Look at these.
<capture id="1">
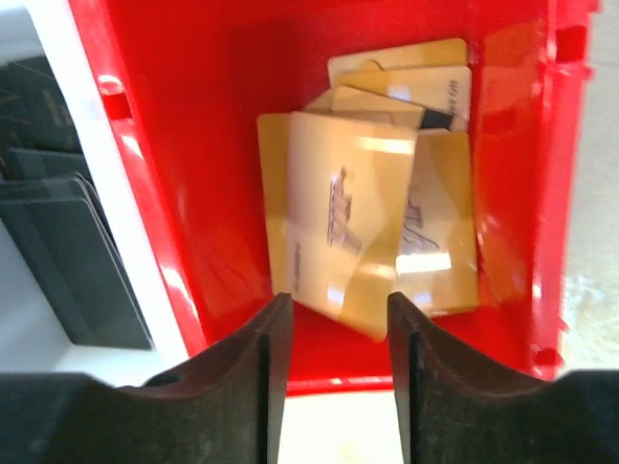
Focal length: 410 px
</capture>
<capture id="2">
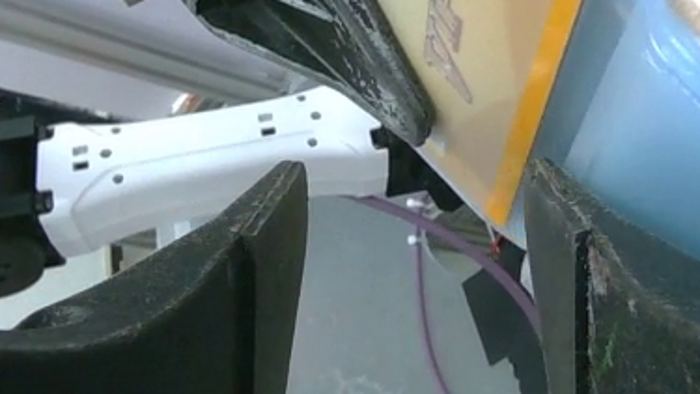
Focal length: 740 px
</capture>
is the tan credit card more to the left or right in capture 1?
right
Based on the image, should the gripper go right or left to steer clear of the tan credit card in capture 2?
left
